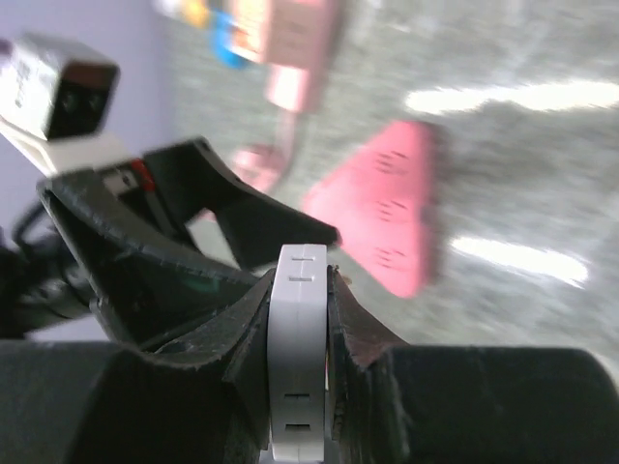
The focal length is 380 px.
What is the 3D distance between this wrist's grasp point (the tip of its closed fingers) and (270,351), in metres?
0.049

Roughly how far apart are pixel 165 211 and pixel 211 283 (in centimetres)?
8.0

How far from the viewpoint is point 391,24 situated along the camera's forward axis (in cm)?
33.3

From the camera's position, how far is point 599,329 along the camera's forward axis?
0.832 ft

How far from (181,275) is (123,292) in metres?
0.025

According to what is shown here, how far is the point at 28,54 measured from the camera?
0.538ft

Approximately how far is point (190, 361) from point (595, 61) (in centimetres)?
28.5

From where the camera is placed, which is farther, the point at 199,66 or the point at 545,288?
the point at 199,66

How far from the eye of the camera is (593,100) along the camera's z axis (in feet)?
0.772

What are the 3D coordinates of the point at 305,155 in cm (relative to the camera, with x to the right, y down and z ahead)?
(-1.3, -8.8, 44.7)

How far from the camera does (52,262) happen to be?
21.0 cm

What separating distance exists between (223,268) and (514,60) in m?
0.246

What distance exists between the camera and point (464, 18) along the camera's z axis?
0.285 metres

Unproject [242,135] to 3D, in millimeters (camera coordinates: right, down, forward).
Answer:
(-106, -134, 541)

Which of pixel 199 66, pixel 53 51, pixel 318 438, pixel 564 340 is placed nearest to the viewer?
pixel 318 438

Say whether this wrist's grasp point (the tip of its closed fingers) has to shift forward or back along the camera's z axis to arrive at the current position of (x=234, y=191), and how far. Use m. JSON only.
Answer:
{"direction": "forward", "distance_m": 0.103}

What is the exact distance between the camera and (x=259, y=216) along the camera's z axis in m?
0.254

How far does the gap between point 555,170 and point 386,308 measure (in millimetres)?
205

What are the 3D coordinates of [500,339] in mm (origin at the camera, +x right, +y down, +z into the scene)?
(149, 89, 307)

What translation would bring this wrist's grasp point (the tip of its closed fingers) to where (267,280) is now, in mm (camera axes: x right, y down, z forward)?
(-11, -2, -22)

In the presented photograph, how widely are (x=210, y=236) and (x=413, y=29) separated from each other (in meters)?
0.483

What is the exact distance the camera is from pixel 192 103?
0.641 metres

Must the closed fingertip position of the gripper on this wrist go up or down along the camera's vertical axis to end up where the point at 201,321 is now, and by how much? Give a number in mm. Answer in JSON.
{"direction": "down", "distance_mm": 21}

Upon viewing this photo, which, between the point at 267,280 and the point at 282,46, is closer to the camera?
the point at 267,280

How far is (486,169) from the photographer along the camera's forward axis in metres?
0.293

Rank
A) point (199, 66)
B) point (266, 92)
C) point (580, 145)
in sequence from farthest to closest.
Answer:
1. point (199, 66)
2. point (266, 92)
3. point (580, 145)
